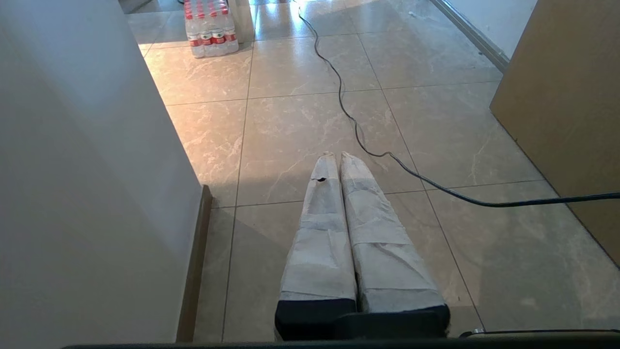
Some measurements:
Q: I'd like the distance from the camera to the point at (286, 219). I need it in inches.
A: 37in
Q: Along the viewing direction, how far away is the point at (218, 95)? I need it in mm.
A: 1445mm
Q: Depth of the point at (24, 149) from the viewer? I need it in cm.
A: 35cm
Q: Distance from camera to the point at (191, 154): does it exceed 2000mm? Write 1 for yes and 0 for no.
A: 0
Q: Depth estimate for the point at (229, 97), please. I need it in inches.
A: 56in
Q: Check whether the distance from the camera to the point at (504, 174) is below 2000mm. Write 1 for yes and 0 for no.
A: 1
